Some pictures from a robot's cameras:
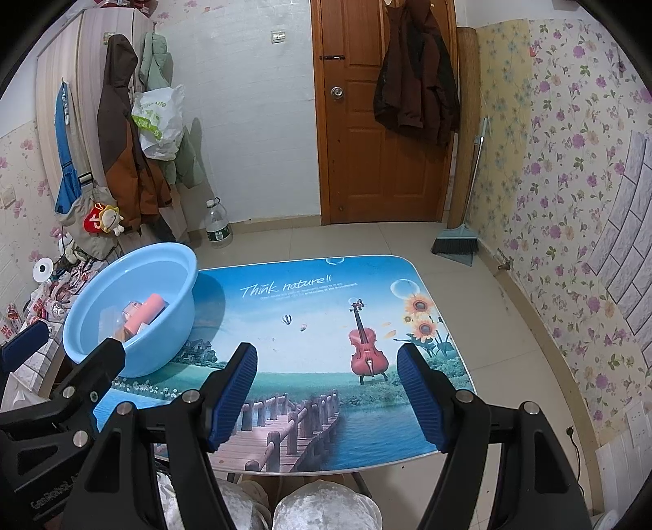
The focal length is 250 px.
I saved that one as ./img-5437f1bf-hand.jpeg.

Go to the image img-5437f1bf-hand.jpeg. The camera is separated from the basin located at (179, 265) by 35.2 cm.
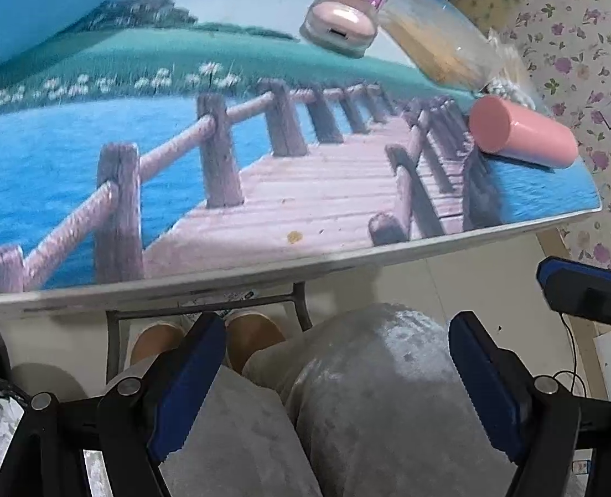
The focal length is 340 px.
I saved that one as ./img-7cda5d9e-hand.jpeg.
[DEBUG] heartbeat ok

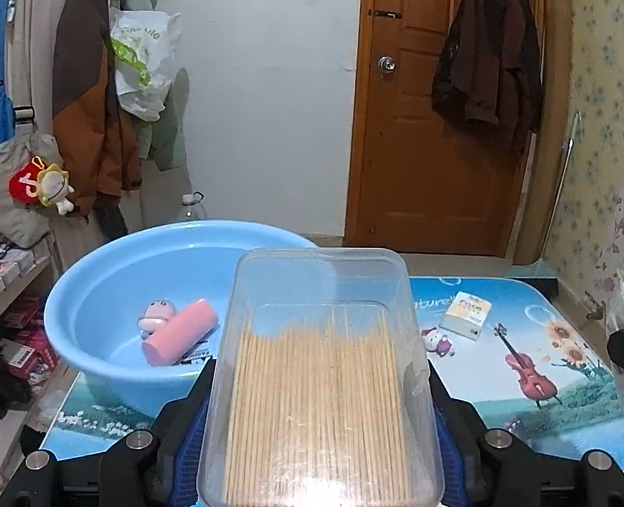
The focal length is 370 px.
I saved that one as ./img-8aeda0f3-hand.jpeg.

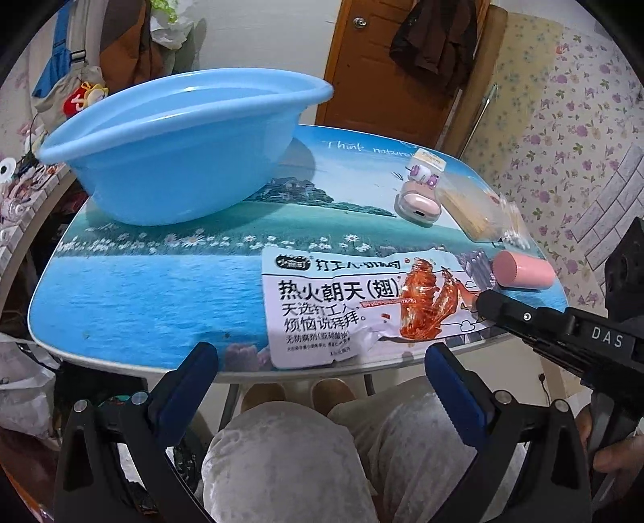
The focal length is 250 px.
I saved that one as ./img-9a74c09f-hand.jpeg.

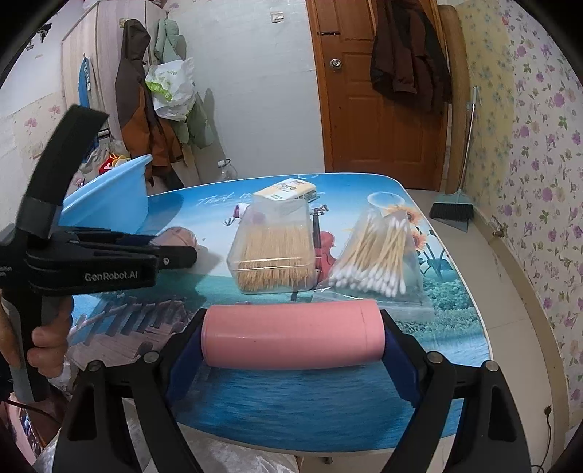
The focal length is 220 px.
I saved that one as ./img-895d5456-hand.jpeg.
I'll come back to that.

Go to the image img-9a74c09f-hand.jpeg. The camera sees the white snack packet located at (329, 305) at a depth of 14.5 cm.
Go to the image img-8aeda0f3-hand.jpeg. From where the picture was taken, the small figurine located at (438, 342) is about 37.7 cm away.
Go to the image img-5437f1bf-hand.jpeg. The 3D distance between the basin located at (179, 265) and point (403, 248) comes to 133.9 cm.
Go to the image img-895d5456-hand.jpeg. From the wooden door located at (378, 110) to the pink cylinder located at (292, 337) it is 151.6 cm.
